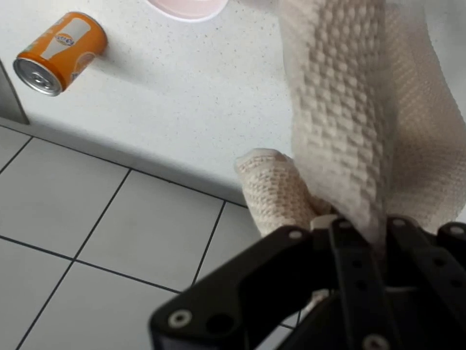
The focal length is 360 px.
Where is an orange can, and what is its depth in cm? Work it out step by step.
Pixel: (54, 59)
Edges: (28, 85), (93, 20)
Apparent size = sqrt((93 - 28)**2 + (85 - 20)**2) = 92 px
True size ~ 11.5 cm
Depth = focal length * true size / apparent size = 360 * 11.5 / 92 = 45.0 cm
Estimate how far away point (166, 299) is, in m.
0.61
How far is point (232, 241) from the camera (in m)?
0.70
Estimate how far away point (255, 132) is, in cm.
56.0
